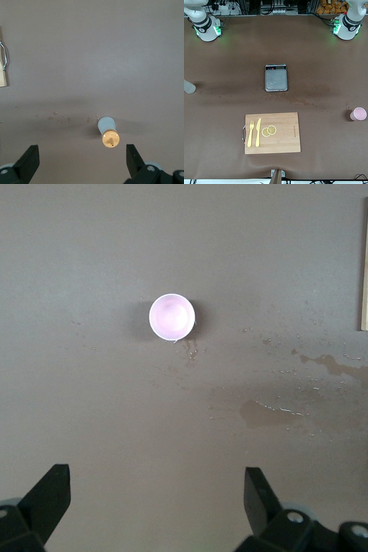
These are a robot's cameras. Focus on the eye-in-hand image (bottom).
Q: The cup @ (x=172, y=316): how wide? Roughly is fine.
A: approx. 8 cm
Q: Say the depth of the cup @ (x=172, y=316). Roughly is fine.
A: approx. 53 cm
